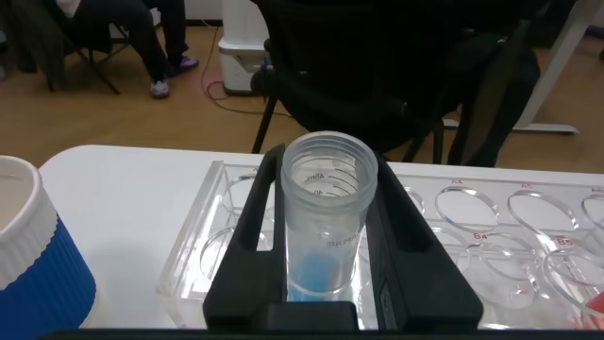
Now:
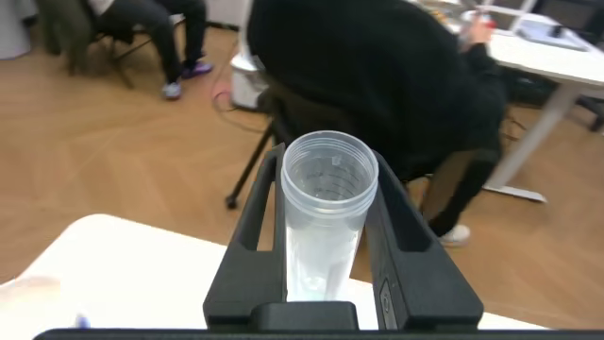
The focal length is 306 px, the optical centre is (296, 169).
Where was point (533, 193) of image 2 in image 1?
[563, 125]
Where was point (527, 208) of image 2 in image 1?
[558, 142]
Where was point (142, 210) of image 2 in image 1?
hidden
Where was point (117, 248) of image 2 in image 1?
[118, 175]
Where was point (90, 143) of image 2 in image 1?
hidden
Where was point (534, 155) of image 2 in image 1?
[551, 91]
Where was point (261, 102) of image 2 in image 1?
[256, 85]
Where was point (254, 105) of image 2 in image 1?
[249, 89]
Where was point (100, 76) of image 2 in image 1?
[83, 87]
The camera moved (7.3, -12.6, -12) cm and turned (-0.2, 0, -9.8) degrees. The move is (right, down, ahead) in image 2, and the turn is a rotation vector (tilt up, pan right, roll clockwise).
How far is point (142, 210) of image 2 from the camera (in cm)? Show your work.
Match in image 1: hidden, so can't triangulate
Estimated depth ≈ 129.6 cm
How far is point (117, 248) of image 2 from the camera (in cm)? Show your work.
Match in image 1: (118, 175)
Lens distortion: small
With the camera's turn undone = (118, 175) rotated by (0.2, 0, 9.8) degrees = (120, 144)
Shift in y = 144 - 248 = -104 px
Pixels from centre = 144 - 169 = -25 px
Depth = (focal length * move down - pixels from centre * move ahead) / shift = (306 * (-12.6) - (-25) * (-12)) / (-104) = (-3855.6 - 300) / (-104) = -4155.6 / (-104) = 40.0 cm
